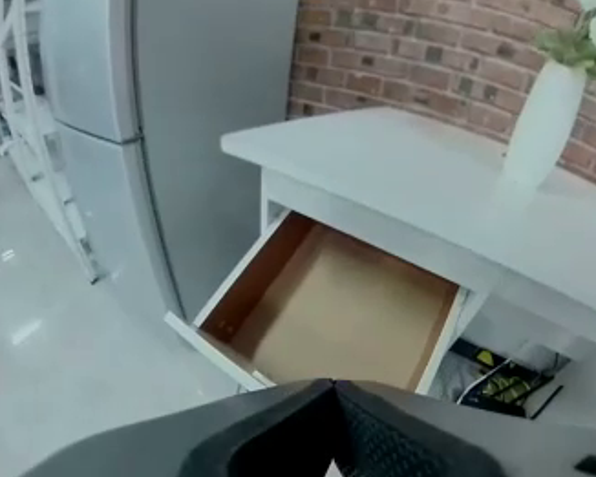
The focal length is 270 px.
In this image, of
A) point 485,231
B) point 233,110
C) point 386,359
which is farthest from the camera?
point 233,110

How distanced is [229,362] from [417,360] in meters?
0.277

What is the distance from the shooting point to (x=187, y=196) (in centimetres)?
65.6

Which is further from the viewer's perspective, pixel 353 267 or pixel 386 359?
pixel 353 267

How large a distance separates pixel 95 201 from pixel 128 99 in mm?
365

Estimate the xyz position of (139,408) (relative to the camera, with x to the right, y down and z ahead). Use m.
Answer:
(-0.478, 0.494, 0.696)

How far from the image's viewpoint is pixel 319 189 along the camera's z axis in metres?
0.333

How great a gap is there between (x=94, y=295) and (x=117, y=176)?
75.6 cm

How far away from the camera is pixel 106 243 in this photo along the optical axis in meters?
0.771

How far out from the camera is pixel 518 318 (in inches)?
25.66

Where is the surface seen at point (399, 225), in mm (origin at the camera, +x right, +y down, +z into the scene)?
(110, -14, 288)

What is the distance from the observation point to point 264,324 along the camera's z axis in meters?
0.442

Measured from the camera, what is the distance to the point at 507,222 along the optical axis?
8.89 inches

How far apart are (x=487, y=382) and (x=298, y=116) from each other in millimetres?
1112

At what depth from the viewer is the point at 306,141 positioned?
338 millimetres

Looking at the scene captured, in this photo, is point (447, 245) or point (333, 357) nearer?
point (447, 245)

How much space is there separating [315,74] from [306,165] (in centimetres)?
67.7

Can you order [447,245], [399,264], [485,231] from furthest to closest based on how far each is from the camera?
[399,264] → [447,245] → [485,231]

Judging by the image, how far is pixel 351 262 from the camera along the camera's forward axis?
478 millimetres

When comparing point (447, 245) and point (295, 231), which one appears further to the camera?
point (295, 231)

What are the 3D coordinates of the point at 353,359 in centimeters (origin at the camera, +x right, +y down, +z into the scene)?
(8.2, 18.4, 39.3)

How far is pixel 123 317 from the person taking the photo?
936mm

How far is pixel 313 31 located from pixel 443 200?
0.766 meters
